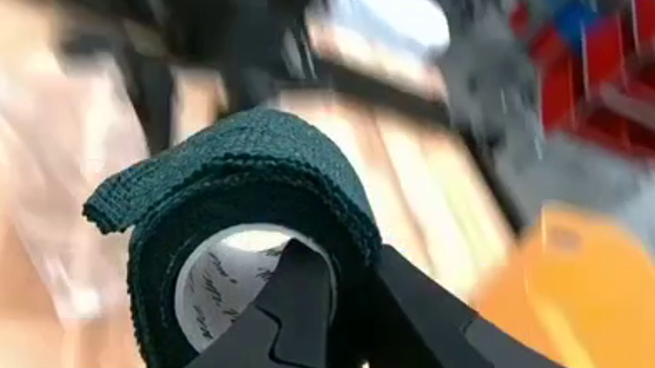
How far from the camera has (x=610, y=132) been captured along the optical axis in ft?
10.637

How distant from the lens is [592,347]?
0.607 metres

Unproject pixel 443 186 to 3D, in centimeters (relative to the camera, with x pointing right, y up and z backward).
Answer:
(14.7, -0.3, -70.1)

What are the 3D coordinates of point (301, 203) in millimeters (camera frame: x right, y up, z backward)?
(-5, -3, -96)

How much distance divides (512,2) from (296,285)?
3937 mm

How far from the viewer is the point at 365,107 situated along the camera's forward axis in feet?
2.377

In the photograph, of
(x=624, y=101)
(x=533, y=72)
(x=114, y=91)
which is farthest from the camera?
(x=533, y=72)

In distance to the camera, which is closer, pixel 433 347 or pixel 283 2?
pixel 433 347

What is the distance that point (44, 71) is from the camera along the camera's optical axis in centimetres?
45.1

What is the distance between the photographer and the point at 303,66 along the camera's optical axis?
664 millimetres

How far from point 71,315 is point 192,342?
0.273 m

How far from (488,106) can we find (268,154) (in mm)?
3625

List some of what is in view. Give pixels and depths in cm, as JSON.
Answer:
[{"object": "dark green bandage roll", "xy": [236, 226], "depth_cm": 9.7}]

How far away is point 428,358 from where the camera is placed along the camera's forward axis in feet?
0.221

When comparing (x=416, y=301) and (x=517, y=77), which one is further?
(x=517, y=77)

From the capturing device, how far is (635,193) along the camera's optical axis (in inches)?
142.10

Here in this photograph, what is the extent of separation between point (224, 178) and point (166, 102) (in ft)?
0.820

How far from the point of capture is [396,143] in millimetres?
709
